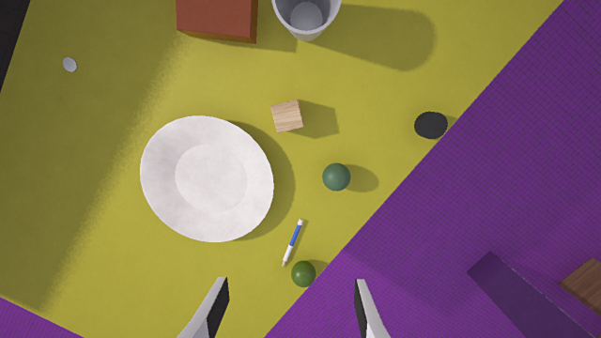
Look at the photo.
(1) Please say whether the cube @ x=287, y=115 lies to the right of the robot's hand.
Solution: No.
(2) State the distance between the gripper fingertips and the pen @ x=292, y=240. In millimetres, please. Just the number.
Solution: 271
(3) What is the lateral distance, with direction, from the gripper tips to the ball @ x=336, y=176? In millimetres, please. Just the number. Positive means right.
Solution: +45
(4) How far away along the pointing direction is the plate @ x=207, y=178 from the gripper fingertips? In millimetres, please. Just the number.
Solution: 240
(5) What's the horizontal offset of the cap @ x=431, y=125 from the tool tip in this view? In millimetres, please. Just the number. Positive means right.
Solution: +168
(6) What two moves in the plane perpendicular to the gripper's axis would put the TCP in line with the cup @ x=306, y=16? In millimetres, please. Just the number. Use signs: + is right and down.
Solution: +3, -193
(7) Lining up with the coin @ x=69, y=64 — what's the left/right and up/down move for the gripper? In millimetres, please. Just the number. Use signs: + is right and down.
Solution: -311, -139
